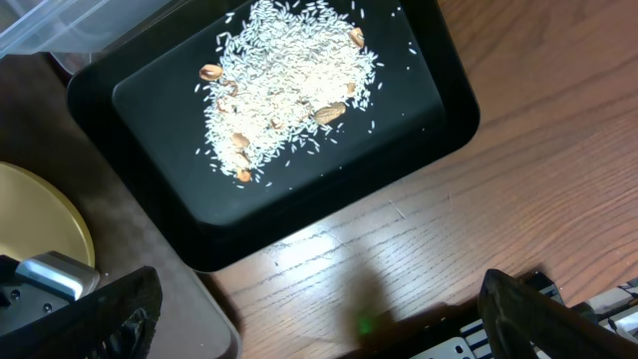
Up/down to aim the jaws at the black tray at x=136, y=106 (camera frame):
up
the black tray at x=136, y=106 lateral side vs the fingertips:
left
